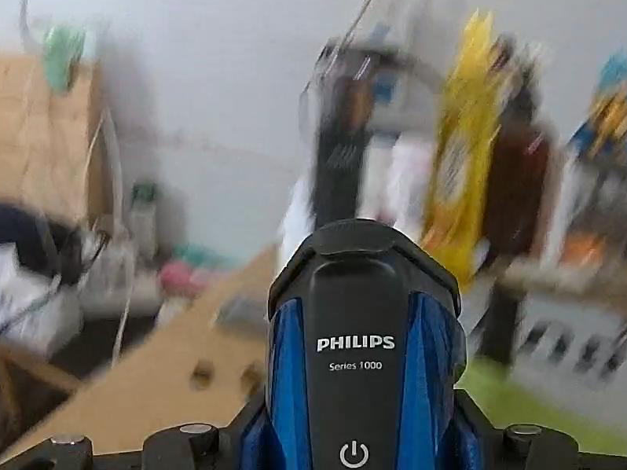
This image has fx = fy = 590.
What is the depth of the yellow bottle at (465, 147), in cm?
46.1
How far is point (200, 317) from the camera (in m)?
0.41
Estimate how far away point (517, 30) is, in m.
0.73
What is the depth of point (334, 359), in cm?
11.2
